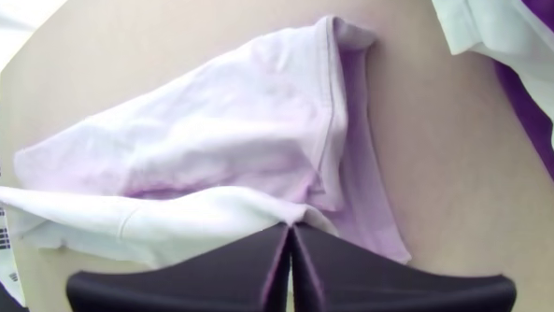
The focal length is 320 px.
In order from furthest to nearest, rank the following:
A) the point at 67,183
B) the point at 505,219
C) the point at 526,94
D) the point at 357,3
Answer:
1. the point at 67,183
2. the point at 357,3
3. the point at 505,219
4. the point at 526,94

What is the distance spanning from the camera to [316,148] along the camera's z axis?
6.64 inches

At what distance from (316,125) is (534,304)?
8.29 inches

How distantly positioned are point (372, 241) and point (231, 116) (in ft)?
0.417

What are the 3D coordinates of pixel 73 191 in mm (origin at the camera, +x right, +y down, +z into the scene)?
(-256, 45, 343)

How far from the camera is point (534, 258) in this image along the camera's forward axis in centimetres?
16.2

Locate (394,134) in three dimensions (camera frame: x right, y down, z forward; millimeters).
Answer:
(79, -15, 206)

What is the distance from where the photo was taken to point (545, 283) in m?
0.157

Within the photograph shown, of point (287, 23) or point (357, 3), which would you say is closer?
point (357, 3)

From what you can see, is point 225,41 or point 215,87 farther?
point 225,41

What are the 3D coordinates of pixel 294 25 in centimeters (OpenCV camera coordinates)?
(1.3, -10.0, 23.3)

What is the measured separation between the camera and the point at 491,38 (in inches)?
4.99

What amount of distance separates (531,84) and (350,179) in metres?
0.134

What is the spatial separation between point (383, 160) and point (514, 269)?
128mm

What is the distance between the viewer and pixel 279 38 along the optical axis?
19.1 cm

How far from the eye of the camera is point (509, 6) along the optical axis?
10.5cm

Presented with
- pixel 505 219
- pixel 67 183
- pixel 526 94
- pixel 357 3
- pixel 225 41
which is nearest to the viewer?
pixel 526 94

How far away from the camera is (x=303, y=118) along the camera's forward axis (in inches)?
6.84

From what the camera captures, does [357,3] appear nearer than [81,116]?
Yes

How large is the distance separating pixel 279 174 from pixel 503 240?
0.524ft

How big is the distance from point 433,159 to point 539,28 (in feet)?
0.380

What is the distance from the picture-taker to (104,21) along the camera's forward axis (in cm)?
34.6

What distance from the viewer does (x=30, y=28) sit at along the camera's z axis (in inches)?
22.12
